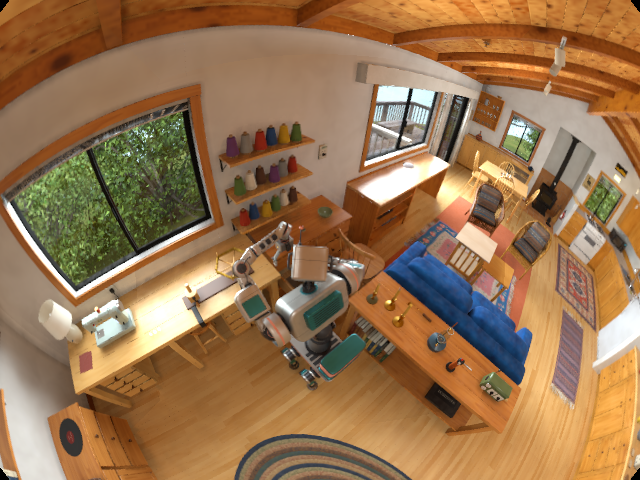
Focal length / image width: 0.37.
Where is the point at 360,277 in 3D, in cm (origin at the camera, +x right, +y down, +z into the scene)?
(27.1, 25.1, 155.3)

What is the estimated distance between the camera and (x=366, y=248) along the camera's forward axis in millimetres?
2484

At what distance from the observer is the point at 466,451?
1291 mm

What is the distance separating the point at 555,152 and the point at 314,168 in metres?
6.765

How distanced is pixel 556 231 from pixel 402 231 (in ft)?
15.262

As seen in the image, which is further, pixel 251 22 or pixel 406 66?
pixel 406 66

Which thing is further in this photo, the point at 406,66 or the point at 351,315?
the point at 406,66

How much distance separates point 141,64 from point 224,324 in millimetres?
2314

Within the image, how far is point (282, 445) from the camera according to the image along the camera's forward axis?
1.426m

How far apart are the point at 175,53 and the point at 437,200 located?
14.848 ft

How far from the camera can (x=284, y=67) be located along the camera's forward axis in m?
1.375

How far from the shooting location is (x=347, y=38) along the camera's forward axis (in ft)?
4.883

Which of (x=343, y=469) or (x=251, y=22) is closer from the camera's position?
(x=251, y=22)

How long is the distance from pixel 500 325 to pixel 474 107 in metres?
5.782

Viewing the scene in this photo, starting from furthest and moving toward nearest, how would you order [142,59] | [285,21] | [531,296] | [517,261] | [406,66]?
1. [517,261]
2. [531,296]
3. [406,66]
4. [285,21]
5. [142,59]

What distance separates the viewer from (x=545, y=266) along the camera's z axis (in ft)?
10.160

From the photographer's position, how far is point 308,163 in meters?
2.160

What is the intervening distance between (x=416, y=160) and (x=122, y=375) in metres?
4.615

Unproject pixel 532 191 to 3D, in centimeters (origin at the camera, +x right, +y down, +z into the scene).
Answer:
(616.2, -140.6, 480.0)

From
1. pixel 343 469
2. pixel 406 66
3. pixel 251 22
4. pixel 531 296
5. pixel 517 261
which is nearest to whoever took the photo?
pixel 251 22

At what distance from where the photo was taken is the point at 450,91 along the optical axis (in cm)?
293.9

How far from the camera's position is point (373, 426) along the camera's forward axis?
1.584 metres

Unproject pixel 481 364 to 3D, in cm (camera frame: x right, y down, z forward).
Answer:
(119.3, 92.0, 129.2)
